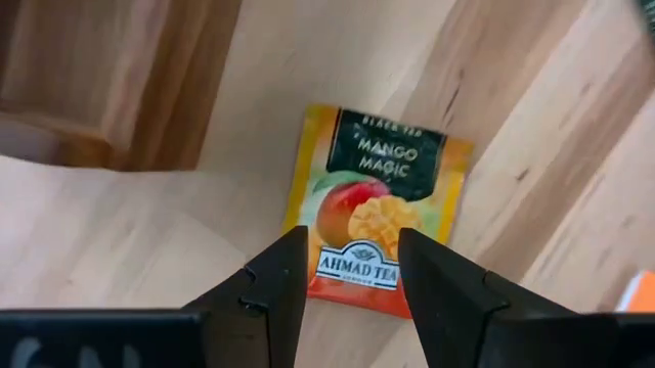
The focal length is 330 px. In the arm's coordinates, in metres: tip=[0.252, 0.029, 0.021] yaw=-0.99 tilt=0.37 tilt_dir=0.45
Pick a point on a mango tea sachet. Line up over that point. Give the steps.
Mango tea sachet: pixel (374, 204)
Where the gripper would land: (353, 237)
Offset right in the image ~ 0.008 m
Offset up in the image ~ 0.013 m
Image right, in the arm's axes = (cos(yaw), sin(yaw)) = (cos(-0.99), sin(-0.99)) = (0.549, -0.836)
Image up, in the arm's axes = (-sin(yaw), cos(yaw)) = (0.836, 0.549)
Move = offset right * image right + offset up * image up = 0.008 * (0.549, -0.836) + 0.013 * (0.836, 0.549) = (0.015, 0.000) m
Target = tip + move = (0.252, 0.029) + (0.015, 0.000) = (0.267, 0.029) m
Length of the move = sqrt(0.015**2 + 0.000**2) = 0.015 m
Lined up already (within 0.02 m)? 0.015 < 0.02, so yes
